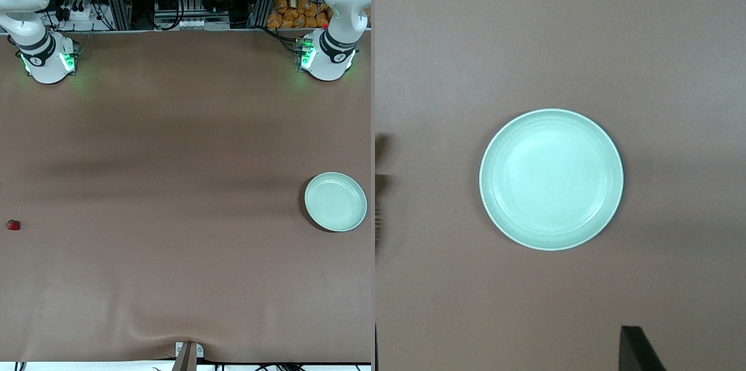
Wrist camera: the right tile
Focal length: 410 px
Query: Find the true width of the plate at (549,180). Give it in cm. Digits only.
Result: 20.1
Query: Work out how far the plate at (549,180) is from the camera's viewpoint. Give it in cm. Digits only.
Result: 59.2
